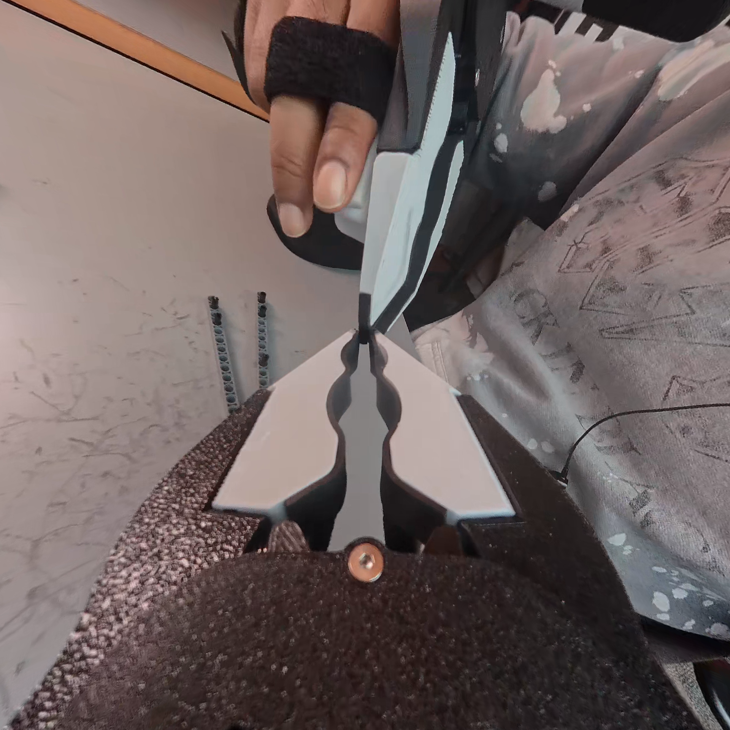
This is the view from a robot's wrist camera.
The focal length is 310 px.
<question>what is distance between the spot at <603, 420> and the spot at <458, 428>
In centimeters, please. Format: JSON</question>
<answer>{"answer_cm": 16.8}</answer>
<question>what is distance between the spot at <103, 298> and the spot at <594, 225>
In centimeters, please. Format: JSON</question>
<answer>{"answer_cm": 37.1}</answer>
<question>what is distance between the spot at <709, 170> and the spot at <670, 562>
In centimeters, please. Format: JSON</question>
<answer>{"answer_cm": 25.8}</answer>
<question>Depth difference? the spot at <143, 102> vs. the spot at <603, 420>. In centimeters, please. Format: JSON</question>
<answer>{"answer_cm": 18.6}</answer>
